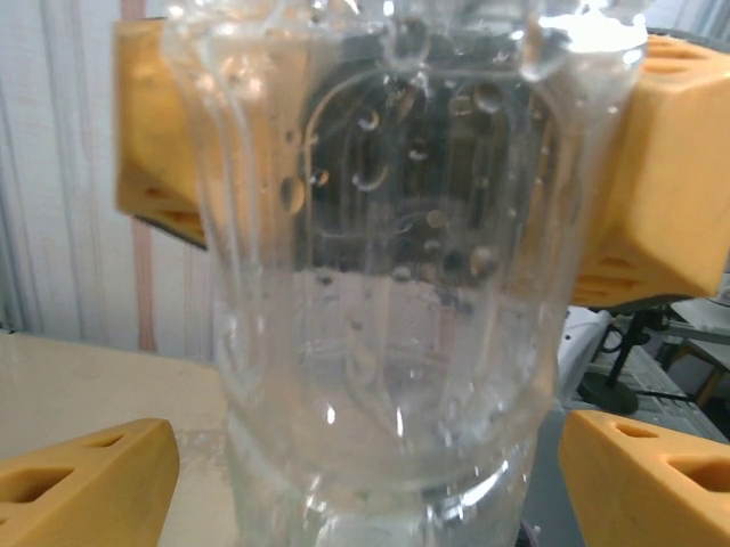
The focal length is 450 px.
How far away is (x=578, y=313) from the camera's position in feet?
1.483

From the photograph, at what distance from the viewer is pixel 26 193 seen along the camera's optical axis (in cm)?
69.8

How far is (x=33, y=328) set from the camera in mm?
808

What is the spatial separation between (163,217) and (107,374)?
2.407 feet

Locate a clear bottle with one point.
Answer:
(388, 284)

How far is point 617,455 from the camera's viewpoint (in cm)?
7.3

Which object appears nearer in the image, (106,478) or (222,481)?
(106,478)

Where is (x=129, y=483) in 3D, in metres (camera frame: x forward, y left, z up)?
(0.077, 0.040, -0.037)

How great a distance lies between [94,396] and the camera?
0.643 m

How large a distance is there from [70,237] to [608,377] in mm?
1002

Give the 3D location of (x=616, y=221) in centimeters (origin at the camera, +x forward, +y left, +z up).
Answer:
(4.6, -2.6, 0.5)

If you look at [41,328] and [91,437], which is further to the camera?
[41,328]

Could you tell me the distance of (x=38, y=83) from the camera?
62.9 centimetres

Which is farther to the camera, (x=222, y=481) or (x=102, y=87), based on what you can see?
(x=102, y=87)

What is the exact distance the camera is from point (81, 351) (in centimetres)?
71.9

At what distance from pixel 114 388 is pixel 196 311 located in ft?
0.587

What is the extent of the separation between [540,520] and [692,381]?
1980 mm

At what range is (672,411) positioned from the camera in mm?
839
